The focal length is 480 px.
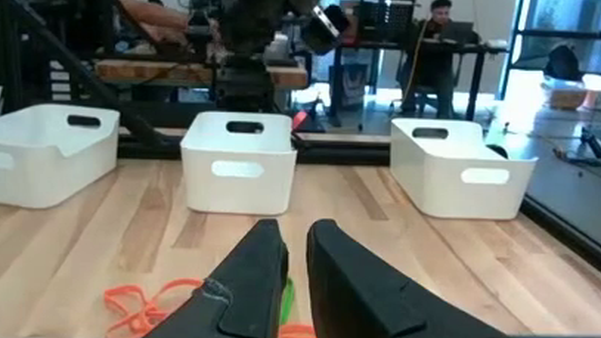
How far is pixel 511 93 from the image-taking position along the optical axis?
4310 millimetres

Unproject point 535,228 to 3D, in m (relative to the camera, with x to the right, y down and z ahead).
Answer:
(0.281, 0.071, 0.606)

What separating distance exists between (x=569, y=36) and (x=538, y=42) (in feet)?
0.852

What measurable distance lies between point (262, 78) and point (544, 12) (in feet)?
13.704

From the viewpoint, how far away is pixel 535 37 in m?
4.197

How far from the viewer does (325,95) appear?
12.402ft

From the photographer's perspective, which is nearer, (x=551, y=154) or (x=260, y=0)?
(x=260, y=0)

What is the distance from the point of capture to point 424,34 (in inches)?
138.83

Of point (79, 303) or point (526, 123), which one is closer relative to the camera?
point (79, 303)

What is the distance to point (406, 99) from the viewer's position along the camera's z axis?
366.8 centimetres

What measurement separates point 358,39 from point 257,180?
312.7cm

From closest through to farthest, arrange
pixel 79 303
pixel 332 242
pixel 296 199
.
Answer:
pixel 332 242 → pixel 79 303 → pixel 296 199

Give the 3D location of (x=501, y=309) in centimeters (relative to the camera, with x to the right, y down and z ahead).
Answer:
(17.4, 12.3, 43.8)

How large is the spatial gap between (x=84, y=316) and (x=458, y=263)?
361 mm

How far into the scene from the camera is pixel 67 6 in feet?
5.711

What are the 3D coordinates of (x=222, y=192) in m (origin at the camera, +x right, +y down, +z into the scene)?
(-0.092, 0.027, 0.556)

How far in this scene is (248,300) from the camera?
6.8cm

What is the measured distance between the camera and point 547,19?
13.672 feet

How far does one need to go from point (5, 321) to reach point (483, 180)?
0.521 meters

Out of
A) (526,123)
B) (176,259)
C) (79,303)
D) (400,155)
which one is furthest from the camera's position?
(526,123)

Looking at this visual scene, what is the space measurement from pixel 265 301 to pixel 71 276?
1.348 feet

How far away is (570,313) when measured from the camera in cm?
44.0

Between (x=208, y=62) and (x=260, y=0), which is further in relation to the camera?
(x=208, y=62)
